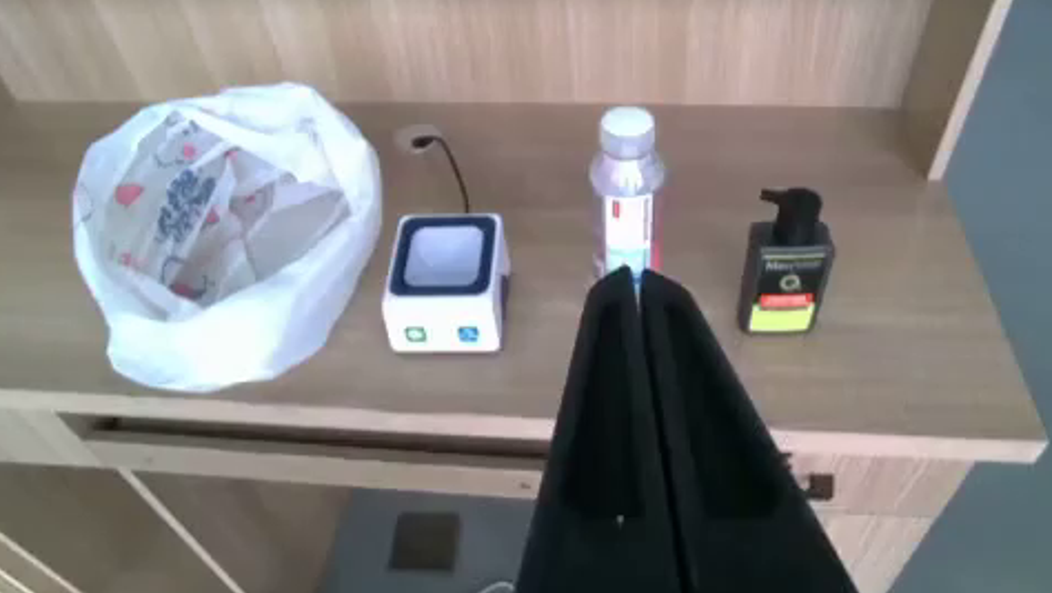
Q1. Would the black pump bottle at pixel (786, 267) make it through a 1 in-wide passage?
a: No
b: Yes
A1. a

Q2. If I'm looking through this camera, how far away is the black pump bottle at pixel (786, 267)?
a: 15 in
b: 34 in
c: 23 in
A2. c

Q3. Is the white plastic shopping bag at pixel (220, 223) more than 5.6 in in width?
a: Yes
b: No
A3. a

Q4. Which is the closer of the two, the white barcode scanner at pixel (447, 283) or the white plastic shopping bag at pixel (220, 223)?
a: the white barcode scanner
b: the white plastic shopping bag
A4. a

